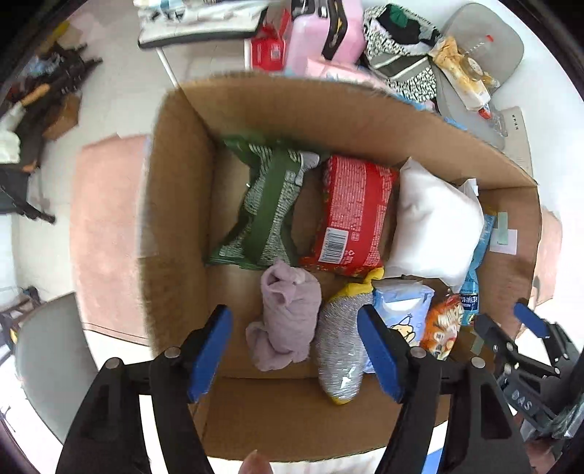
Question: At what distance from the camera does the light blue tissue pack located at (400, 310) appear? No need to be exact. Say it as you would aloud.
Answer: nineteen centimetres

Question: Is the camera more than 30 centimetres away from the point at (294, 306)? Answer yes or no.
Answer: no

Question: Depth reading at the orange snack bag located at (442, 324)? No need to be exact. Say it as you would aloud.
Answer: nineteen centimetres

Question: Determine the distance from the orange snack bag located at (442, 324) to the point at (214, 84). No need to be exact. Say it as you would aloud.
Answer: twenty-eight centimetres

Question: How far away does the green packet located at (266, 203) sit from the point where this was shot? No need to be exact. Say it as you would aloud.
Answer: fourteen centimetres

Question: camera to the open cardboard box located at (174, 203) distance pls
No need to be exact. Say it as you would aloud.
Answer: eleven centimetres

Question: Please compute the straight-line distance between the white pillow bag located at (434, 222) and the pink rug located at (105, 232). No need to be exact. Say it as you would aloud.
Answer: thirty-two centimetres

